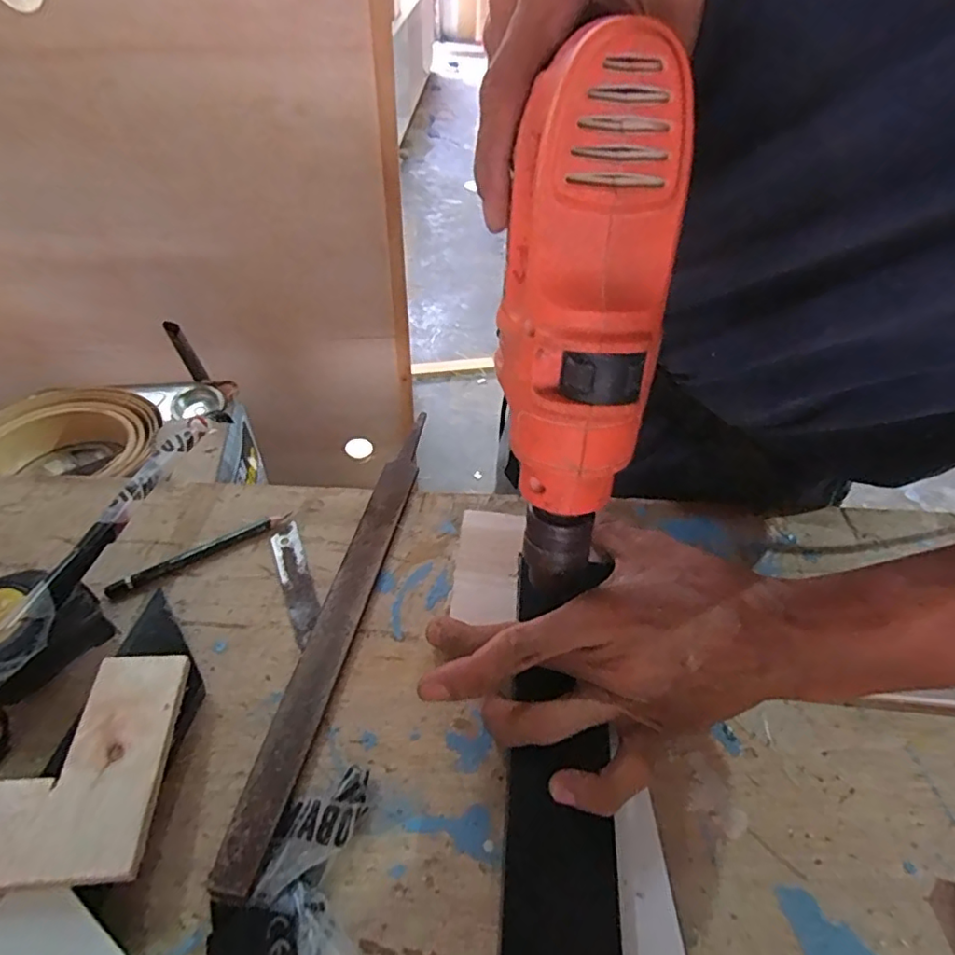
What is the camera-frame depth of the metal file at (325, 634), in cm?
33.3
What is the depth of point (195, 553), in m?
0.347
